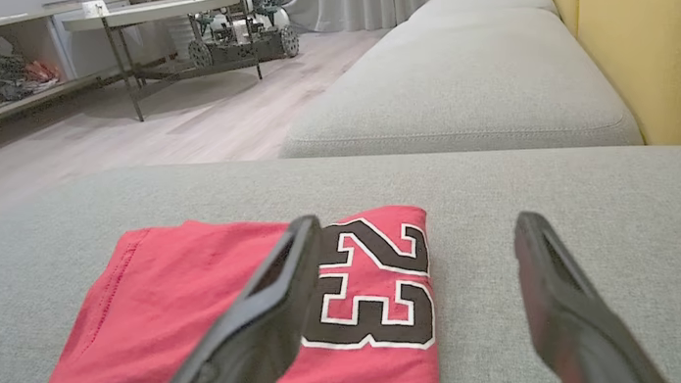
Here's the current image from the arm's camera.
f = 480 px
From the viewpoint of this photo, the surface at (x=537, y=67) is 80.6cm away.
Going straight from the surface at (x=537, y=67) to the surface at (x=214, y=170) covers 56.8cm.
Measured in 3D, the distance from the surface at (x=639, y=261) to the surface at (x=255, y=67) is 295.6cm.
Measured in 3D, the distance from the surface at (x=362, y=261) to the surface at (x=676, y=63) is 52.3cm.
